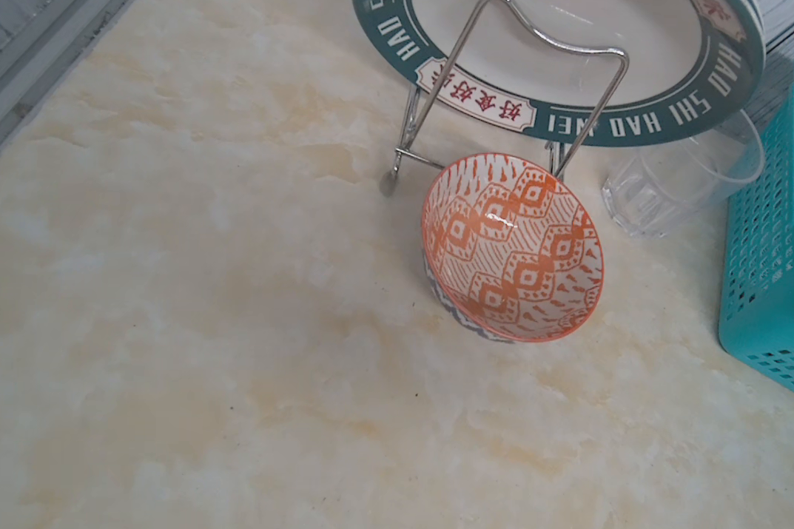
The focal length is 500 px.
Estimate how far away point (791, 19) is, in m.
0.435
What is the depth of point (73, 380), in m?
0.236
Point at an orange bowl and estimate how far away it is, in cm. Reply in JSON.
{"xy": [514, 255], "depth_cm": 33.6}
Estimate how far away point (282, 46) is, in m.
0.350
